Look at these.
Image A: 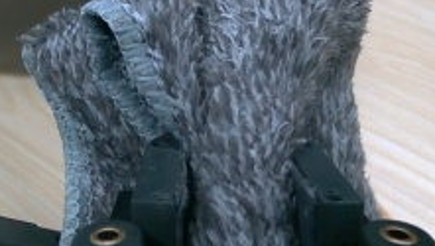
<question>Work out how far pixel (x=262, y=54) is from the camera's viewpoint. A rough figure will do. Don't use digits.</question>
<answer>eighty-nine millimetres</answer>
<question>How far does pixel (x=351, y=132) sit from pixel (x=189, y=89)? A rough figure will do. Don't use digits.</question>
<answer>forty-seven millimetres</answer>
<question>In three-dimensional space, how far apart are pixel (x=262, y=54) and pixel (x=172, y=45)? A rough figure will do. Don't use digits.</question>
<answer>nineteen millimetres</answer>
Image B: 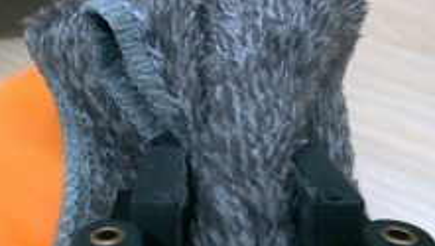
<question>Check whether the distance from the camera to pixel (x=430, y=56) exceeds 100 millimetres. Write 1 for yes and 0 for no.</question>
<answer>1</answer>
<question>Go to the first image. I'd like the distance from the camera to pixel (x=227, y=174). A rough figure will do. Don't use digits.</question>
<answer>eighty millimetres</answer>
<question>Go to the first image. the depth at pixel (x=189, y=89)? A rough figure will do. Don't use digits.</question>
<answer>eighty-nine millimetres</answer>
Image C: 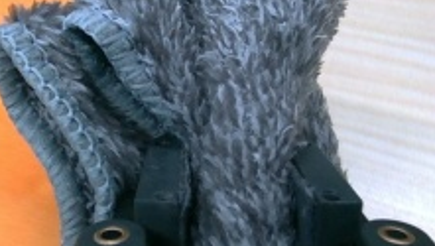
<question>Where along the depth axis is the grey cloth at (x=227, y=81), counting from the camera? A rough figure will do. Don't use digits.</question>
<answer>eighty-seven millimetres</answer>
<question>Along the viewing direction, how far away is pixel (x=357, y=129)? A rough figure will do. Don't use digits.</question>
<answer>two hundred ten millimetres</answer>
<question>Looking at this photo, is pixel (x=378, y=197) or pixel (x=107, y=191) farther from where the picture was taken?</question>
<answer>pixel (x=378, y=197)</answer>
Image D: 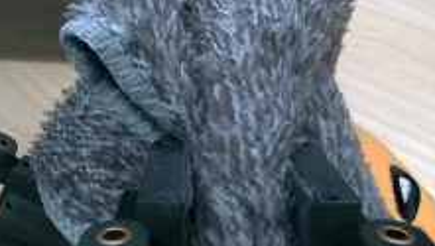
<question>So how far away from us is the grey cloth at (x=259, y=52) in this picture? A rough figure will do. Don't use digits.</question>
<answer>ninety millimetres</answer>
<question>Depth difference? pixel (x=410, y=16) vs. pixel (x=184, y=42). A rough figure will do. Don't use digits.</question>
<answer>two hundred sixty-two millimetres</answer>
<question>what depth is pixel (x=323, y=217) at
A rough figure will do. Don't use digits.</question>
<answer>seventy-two millimetres</answer>
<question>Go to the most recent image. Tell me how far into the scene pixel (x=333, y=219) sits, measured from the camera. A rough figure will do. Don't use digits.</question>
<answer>seventy-two millimetres</answer>
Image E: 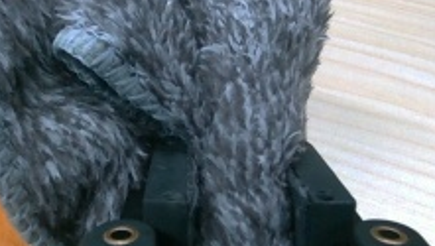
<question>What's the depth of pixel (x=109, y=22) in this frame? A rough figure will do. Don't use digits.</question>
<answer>ninety-two millimetres</answer>
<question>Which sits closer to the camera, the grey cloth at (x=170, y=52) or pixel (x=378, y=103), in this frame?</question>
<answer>the grey cloth at (x=170, y=52)</answer>
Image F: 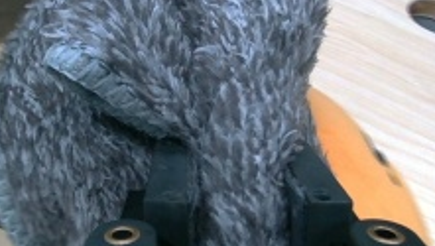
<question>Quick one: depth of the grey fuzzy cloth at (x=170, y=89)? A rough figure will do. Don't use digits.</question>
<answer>ninety millimetres</answer>
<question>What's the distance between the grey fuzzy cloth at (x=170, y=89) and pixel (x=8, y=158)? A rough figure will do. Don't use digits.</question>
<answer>thirty-eight millimetres</answer>
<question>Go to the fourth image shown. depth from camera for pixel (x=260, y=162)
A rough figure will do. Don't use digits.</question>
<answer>eighty millimetres</answer>
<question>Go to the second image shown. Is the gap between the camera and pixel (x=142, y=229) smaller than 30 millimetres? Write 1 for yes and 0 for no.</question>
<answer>0</answer>
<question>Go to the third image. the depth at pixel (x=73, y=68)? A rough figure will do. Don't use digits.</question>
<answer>eighty-eight millimetres</answer>
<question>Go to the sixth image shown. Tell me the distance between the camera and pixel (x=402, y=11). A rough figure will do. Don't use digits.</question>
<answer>three hundred sixty-eight millimetres</answer>
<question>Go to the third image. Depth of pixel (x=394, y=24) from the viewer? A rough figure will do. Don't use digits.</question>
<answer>two hundred fifty-one millimetres</answer>
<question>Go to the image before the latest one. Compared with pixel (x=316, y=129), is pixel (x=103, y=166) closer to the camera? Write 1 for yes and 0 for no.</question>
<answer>1</answer>
